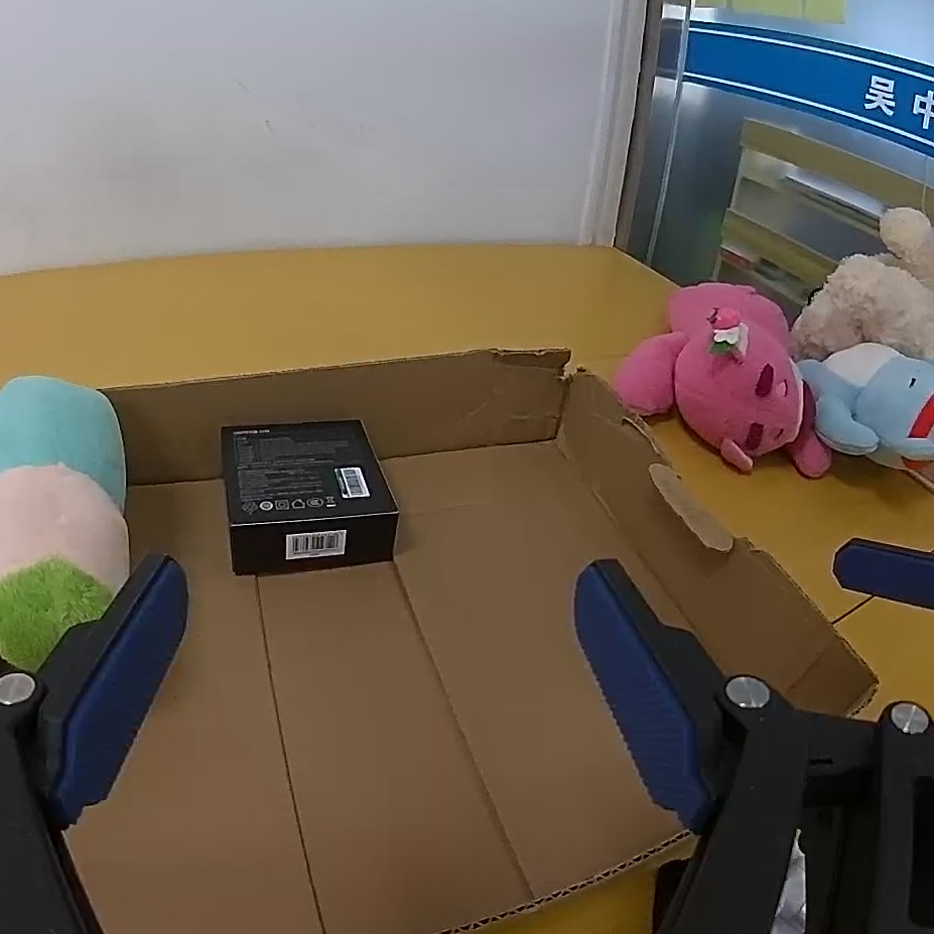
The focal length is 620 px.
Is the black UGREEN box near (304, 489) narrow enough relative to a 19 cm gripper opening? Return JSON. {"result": true}
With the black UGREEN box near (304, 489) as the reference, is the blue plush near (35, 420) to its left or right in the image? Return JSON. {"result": "left"}
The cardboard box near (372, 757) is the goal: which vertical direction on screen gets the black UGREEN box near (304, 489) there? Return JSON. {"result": "down"}
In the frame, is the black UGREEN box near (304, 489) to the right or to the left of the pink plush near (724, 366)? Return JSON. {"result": "left"}
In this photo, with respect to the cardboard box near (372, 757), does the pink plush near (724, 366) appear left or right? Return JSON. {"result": "right"}
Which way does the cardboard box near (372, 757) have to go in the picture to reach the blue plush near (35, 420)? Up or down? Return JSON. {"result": "up"}
